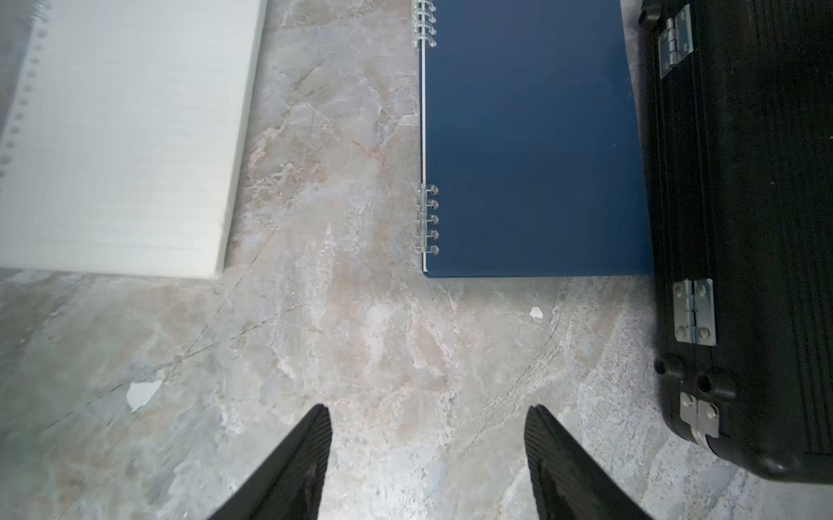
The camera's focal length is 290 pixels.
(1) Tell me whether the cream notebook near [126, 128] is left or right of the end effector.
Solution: Hmm, left.
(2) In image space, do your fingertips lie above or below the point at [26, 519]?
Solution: The fingertips appear above the point at [26, 519] in the picture.
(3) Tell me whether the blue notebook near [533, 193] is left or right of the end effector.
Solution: Hmm, right.
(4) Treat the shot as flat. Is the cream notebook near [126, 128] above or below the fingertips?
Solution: The cream notebook near [126, 128] appears above the fingertips in the shot.
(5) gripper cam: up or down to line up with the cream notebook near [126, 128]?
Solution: Up in the wrist-cam view.
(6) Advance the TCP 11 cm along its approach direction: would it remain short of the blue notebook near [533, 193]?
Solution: yes
